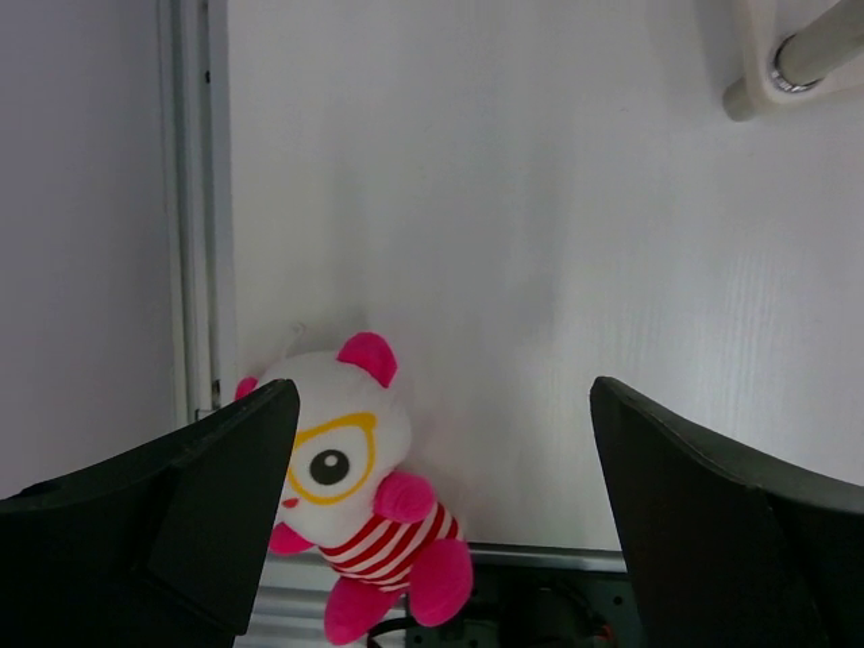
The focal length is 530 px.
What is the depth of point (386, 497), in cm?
30.1
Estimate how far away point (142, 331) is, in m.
0.392
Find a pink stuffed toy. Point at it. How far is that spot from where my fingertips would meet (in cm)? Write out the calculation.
Where the fingertips would meet: at (442, 393), depth ≈ 14.9 cm
Pink stuffed toy: at (375, 520), depth ≈ 30.9 cm
Forward = object depth − fingertip depth = 30.9 − 14.9 = 16.0 cm
Right of the fingertips ≈ -3.8 cm
Down from the fingertips ≈ 9.6 cm
Total distance = √(forward² + right² + down²) = √(16.0² + (-3.8)² + 9.6²) = 19.0 cm
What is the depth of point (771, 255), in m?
0.334
